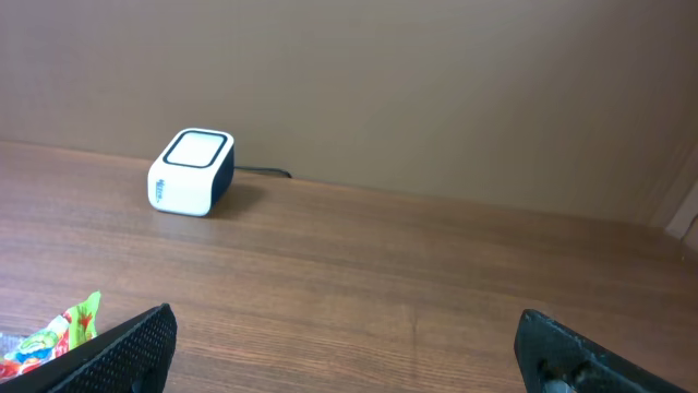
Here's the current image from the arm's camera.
the gummy bag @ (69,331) vert. offset from the tool axis, wrist cam - 13 cm down
the gummy bag depth - 27 cm
L/R offset from the gripper to the gummy bag - 21 cm left
